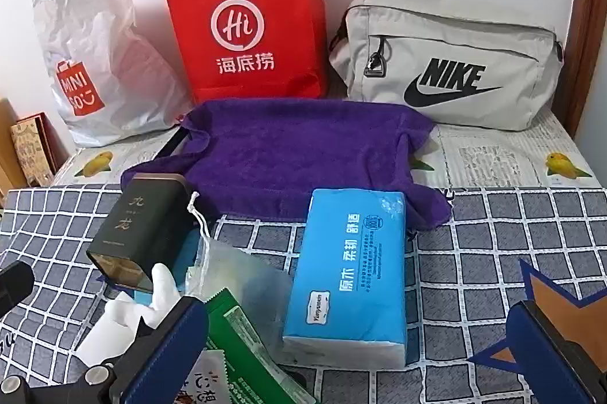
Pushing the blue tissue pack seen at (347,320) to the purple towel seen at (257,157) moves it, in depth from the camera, farther
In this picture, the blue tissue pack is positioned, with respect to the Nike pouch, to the left.
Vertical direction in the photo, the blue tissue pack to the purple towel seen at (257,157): up.
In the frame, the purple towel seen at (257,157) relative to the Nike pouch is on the left.
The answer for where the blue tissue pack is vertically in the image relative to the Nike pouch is down.
